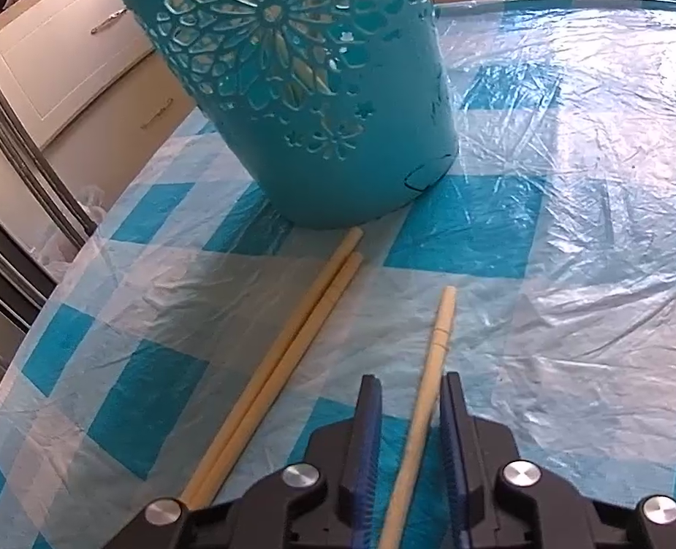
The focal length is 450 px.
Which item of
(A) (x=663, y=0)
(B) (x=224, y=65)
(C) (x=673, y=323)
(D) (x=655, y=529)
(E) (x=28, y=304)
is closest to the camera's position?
(D) (x=655, y=529)

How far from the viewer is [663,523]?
5.2 centimetres

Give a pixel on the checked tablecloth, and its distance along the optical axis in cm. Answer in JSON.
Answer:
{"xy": [669, 231], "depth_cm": 12.8}

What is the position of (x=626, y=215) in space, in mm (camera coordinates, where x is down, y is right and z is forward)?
(-23, 106, 141)

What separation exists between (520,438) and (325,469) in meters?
0.059

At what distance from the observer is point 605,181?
6.13 inches

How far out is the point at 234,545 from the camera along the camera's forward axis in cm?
6.1

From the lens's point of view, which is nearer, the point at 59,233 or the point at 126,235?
the point at 126,235

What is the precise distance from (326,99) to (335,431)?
0.370 feet

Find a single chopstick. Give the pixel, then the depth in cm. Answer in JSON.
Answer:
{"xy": [414, 435], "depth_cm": 12.3}

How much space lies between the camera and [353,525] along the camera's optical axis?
0.233 ft

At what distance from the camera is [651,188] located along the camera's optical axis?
143 mm

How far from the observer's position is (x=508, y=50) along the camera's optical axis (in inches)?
10.11

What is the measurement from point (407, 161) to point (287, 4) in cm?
8.3

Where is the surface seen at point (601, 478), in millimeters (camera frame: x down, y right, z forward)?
(53, 66, 92)

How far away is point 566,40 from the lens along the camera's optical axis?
0.789 feet

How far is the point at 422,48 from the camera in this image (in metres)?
0.156

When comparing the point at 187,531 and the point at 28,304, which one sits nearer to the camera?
the point at 187,531

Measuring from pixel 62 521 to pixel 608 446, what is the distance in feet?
0.706
